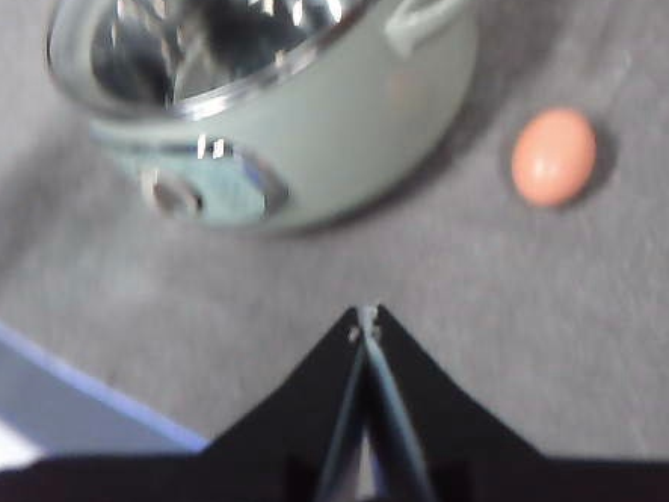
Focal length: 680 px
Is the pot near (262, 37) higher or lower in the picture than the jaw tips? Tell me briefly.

In the picture, the pot near (262, 37) appears higher than the jaw tips.

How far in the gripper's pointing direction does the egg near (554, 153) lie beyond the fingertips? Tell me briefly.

230 mm ahead.

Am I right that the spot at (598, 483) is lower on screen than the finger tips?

Yes.

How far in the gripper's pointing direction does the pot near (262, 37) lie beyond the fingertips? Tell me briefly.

400 mm ahead.

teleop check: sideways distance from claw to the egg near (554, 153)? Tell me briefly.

101 mm to the right or so.

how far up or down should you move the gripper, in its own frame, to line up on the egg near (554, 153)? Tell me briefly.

Go 39 mm down.

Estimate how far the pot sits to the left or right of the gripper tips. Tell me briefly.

Best guess: 77 mm to the left.

